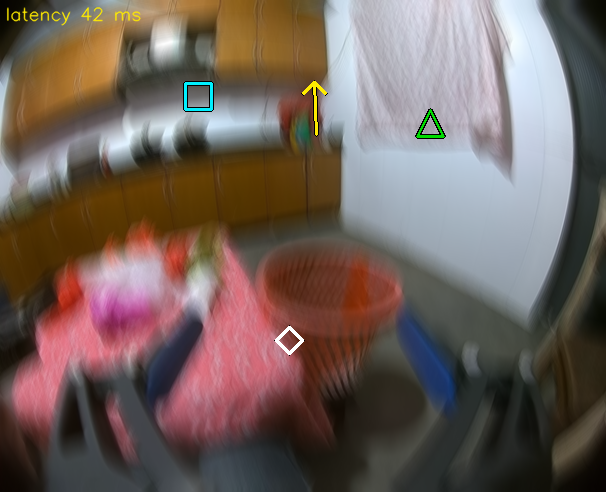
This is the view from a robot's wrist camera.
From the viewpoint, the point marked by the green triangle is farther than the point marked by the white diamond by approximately 78 cm.
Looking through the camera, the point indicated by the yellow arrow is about 191 cm away.
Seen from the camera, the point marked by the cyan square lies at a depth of 172 cm.
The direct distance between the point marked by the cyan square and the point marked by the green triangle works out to 200 cm.
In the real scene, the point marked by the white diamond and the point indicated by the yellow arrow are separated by 240 cm, point to point.
